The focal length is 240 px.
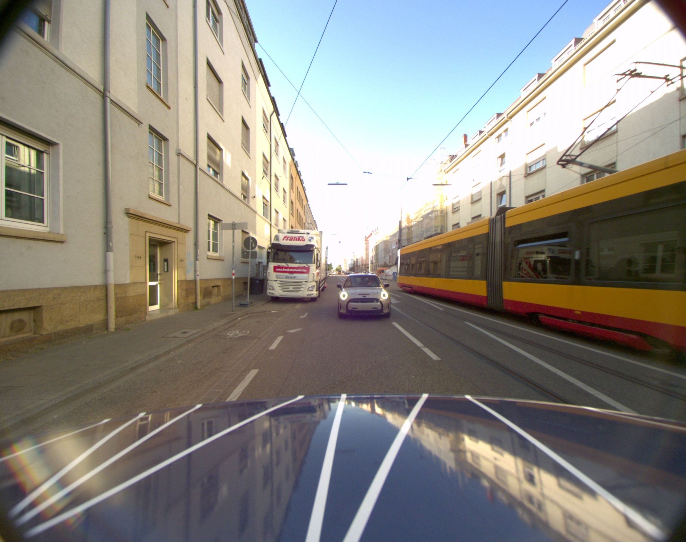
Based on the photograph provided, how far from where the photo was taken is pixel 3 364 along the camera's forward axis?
3828 millimetres

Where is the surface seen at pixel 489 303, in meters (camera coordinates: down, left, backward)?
(0.96, -4.64, -7.71)

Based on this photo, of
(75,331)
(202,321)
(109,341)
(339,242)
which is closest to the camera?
(75,331)

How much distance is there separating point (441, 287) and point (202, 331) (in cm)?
955

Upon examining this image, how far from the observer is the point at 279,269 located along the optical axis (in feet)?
37.5

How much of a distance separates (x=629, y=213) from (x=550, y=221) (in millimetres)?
1472

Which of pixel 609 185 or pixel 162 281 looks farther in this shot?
pixel 162 281

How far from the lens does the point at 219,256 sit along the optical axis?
37.2ft

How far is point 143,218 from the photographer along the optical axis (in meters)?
6.62

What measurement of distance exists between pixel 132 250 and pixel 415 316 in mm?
8688

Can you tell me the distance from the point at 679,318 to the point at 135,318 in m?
10.8

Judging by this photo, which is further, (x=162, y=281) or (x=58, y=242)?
(x=162, y=281)

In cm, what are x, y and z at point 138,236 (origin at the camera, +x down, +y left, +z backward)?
(-99, 554, -648)

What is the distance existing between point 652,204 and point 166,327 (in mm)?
10649

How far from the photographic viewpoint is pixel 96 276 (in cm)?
533

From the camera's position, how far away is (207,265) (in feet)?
32.9

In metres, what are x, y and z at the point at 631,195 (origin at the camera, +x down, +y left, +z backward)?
(-1.32, -4.86, -4.08)

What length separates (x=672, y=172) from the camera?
11.8 feet

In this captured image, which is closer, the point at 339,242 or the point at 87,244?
the point at 87,244

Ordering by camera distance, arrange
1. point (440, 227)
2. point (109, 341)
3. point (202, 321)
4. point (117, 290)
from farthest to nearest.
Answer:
1. point (440, 227)
2. point (202, 321)
3. point (117, 290)
4. point (109, 341)

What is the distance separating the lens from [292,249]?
11595mm

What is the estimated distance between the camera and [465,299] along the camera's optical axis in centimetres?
915

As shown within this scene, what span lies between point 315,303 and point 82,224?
345 inches
